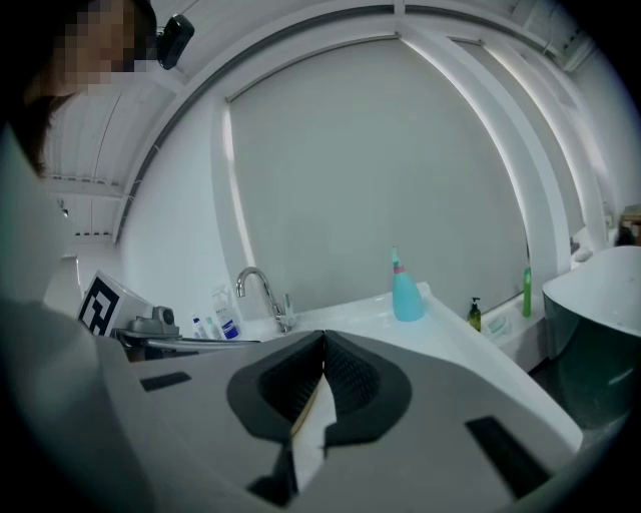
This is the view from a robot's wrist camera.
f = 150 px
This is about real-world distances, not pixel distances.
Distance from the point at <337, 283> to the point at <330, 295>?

72 mm

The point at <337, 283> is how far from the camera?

724 mm

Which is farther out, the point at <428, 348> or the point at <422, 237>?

The point at <422, 237>

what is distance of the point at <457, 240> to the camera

569 mm

